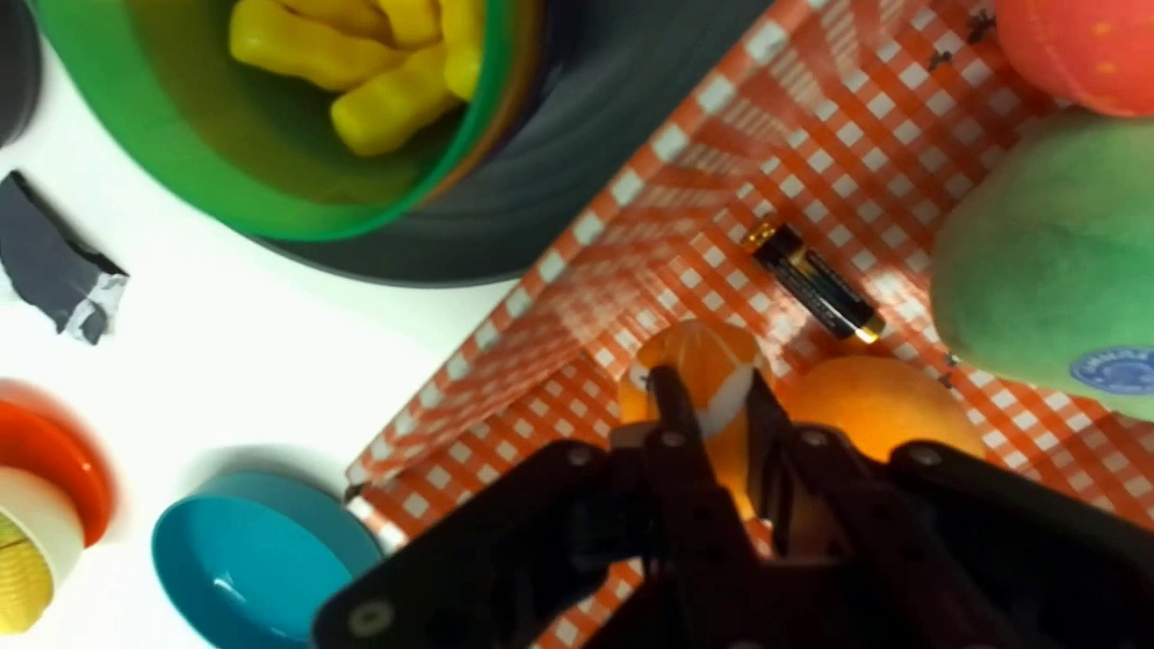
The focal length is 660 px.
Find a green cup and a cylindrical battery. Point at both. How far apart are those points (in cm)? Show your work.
Green cup: at (136, 122), depth ≈ 11.8 cm
Cylindrical battery: at (816, 284), depth ≈ 19.7 cm
Offset across the image ≈ 15.2 cm
Depth offset = 19.7 - 11.8 = 7.9 cm
Straight-line distance = √(offset across the image² + depth offset²) = √(15.2² + 7.9²) = 17.1 cm
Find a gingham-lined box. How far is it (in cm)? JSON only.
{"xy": [552, 265], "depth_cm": 11.8}
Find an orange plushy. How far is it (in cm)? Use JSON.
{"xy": [883, 406], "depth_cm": 17.6}
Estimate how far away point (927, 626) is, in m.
0.07
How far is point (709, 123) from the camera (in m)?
0.11
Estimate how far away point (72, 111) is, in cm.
26.0
